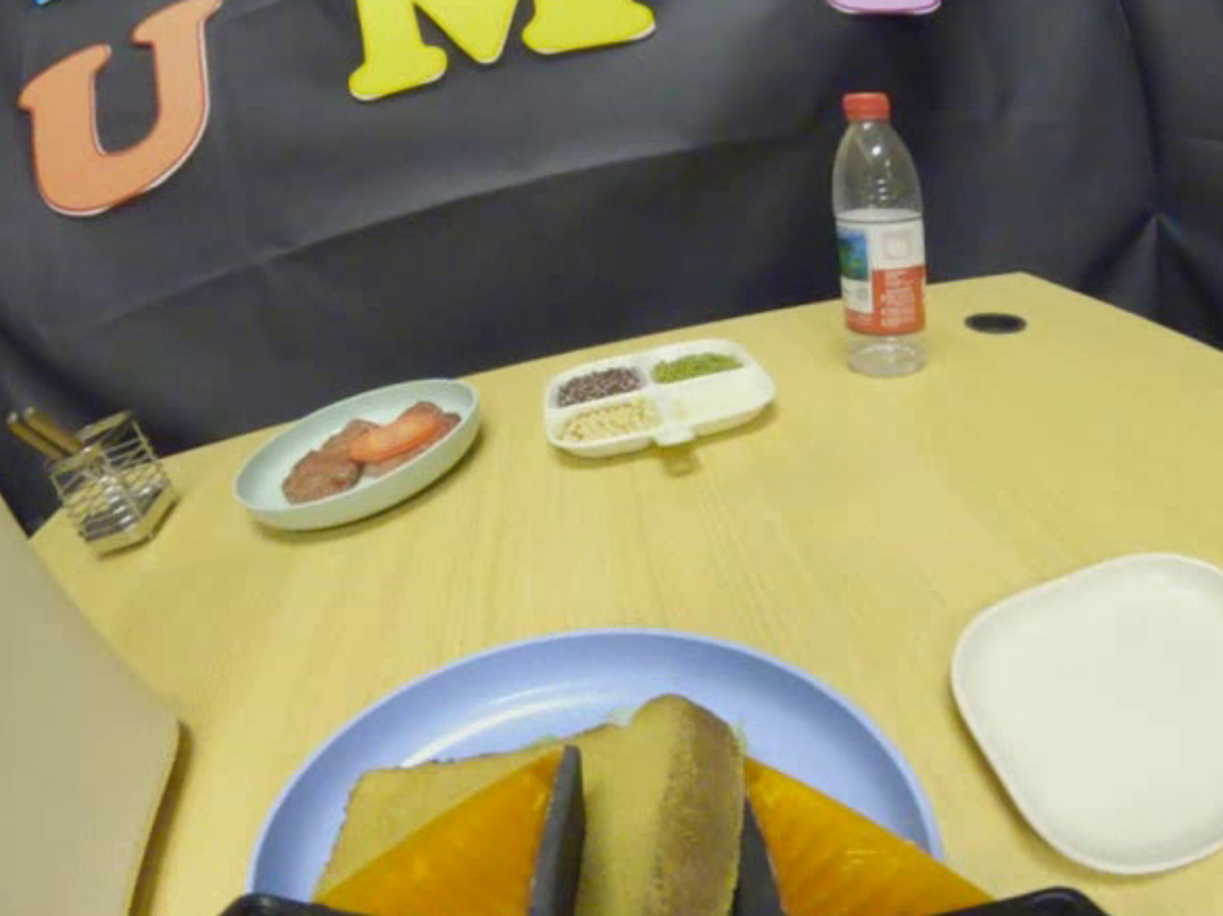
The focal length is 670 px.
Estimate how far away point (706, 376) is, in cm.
50.1
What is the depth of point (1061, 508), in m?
0.308
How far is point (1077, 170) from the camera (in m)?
0.720
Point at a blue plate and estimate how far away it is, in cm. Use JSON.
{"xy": [539, 689], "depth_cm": 24.1}
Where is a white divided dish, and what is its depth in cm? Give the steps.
Pixel: (660, 412)
Edge pixels: (545, 423), (767, 374)
Span in the image = √((767 − 545)² + (423 − 374)²) = 227 px
Actual span ≈ 17.0 cm
Distance from the camera = focal length × actual span / span in the image = 670 × 17.0 / 227 = 50.2 cm
